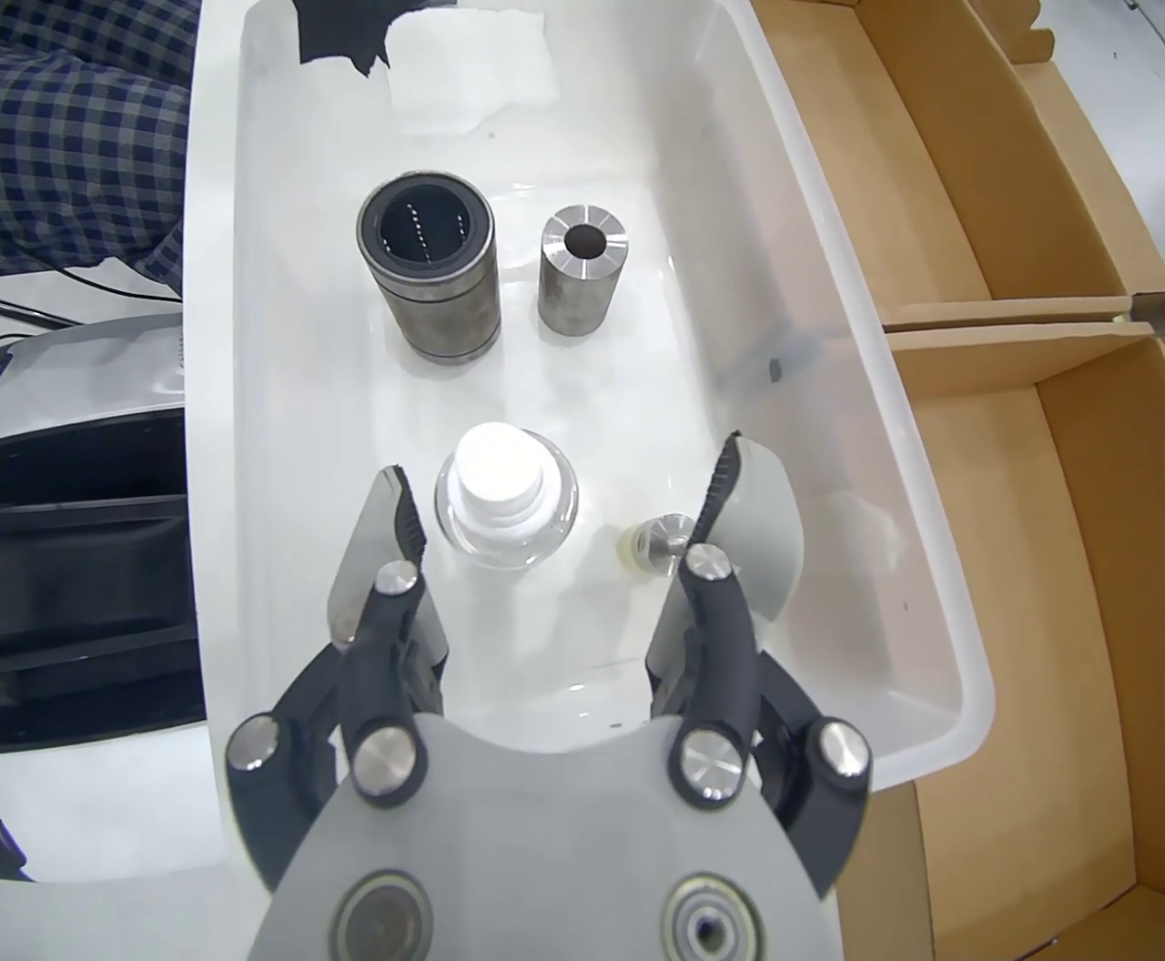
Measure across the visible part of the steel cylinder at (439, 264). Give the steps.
Physical size: about 4.7 cm
Edge pixels: (383, 293), (495, 237)
Size in pixels = sqrt((495 - 383)^2 + (293 - 237)^2) = 125 px
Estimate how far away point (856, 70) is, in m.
0.290
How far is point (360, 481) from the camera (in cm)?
20.3
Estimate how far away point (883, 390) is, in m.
0.130
